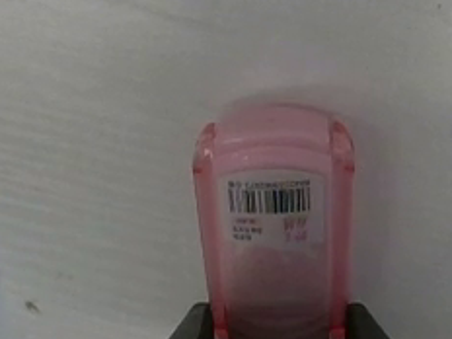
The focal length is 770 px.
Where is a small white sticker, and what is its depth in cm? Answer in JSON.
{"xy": [271, 209], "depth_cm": 12.4}
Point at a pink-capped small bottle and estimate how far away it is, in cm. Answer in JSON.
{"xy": [271, 166], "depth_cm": 12.1}
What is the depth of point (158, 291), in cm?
15.5
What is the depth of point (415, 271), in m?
0.15
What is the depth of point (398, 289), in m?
0.15
